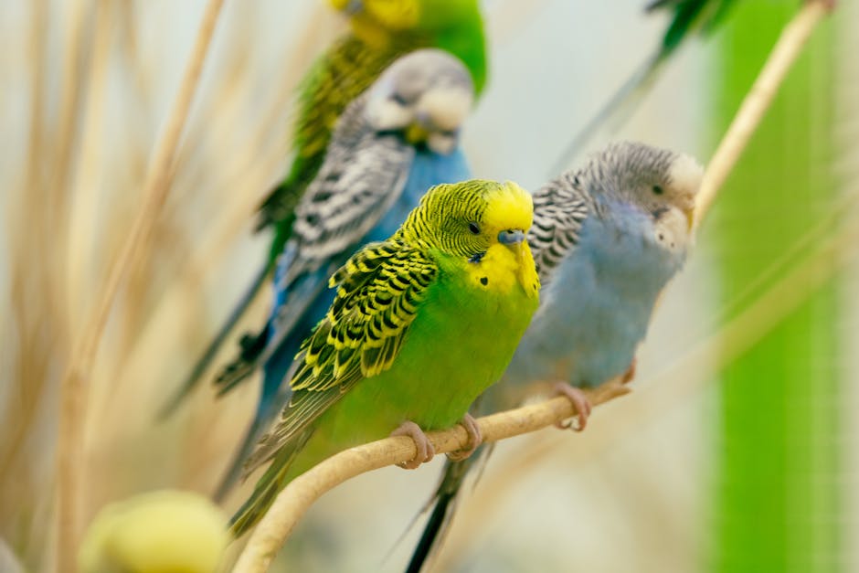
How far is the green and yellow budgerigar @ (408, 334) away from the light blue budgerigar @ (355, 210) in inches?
3.3
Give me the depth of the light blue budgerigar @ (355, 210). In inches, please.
19.1
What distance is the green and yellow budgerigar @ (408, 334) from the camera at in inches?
16.3
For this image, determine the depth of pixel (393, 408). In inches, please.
16.6
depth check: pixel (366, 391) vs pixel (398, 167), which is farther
pixel (398, 167)
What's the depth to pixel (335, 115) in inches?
20.8
